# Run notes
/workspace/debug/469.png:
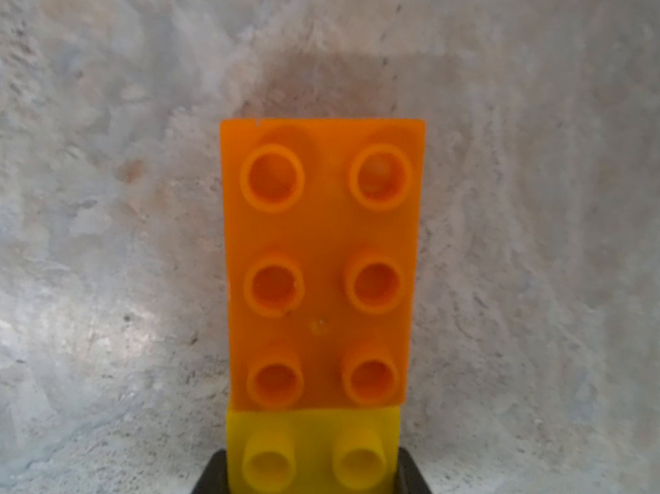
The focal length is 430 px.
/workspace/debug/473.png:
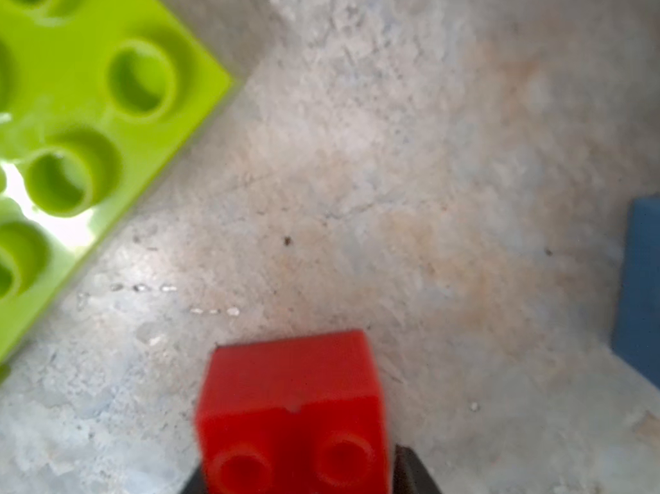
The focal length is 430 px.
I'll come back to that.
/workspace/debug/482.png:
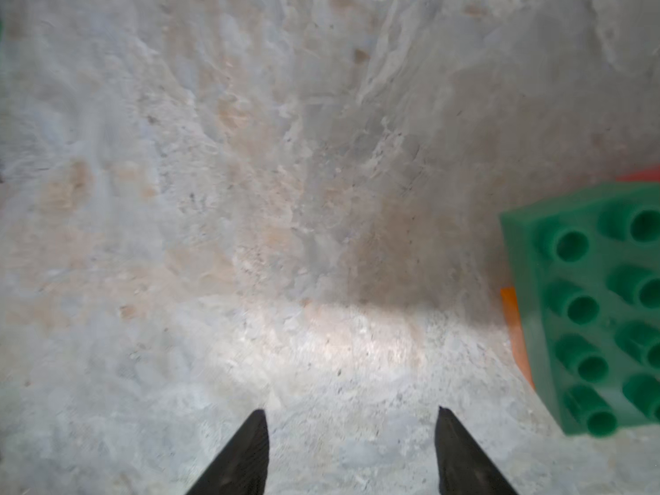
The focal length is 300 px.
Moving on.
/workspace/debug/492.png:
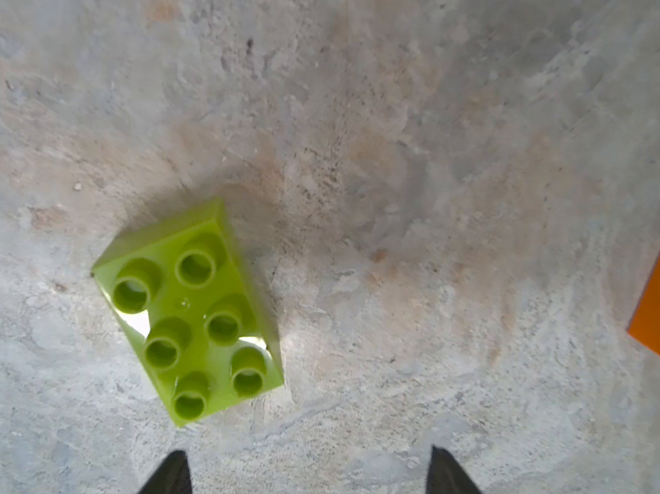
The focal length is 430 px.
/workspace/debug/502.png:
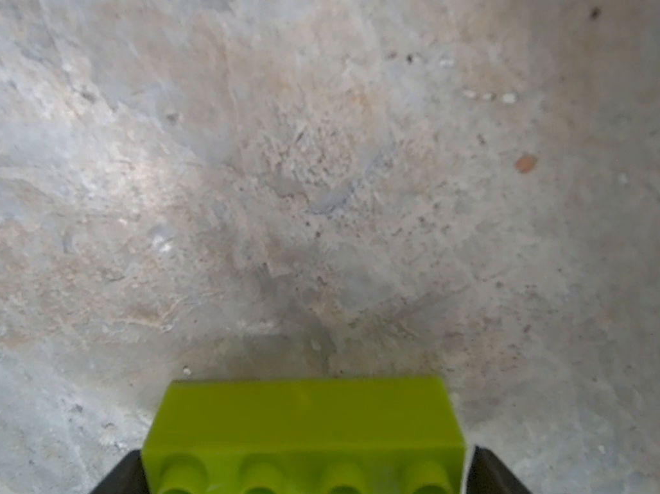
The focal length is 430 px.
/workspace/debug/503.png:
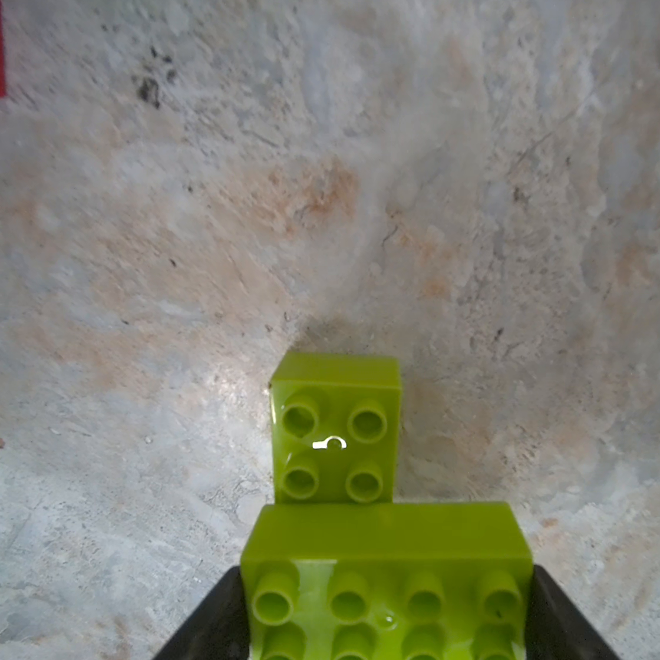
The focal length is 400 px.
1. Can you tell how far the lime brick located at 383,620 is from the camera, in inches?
3.5 inches
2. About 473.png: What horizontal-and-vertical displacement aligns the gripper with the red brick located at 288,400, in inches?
0.1 inches to the left, 1.2 inches up
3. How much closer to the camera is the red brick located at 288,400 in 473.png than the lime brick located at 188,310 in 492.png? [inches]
1.3 inches
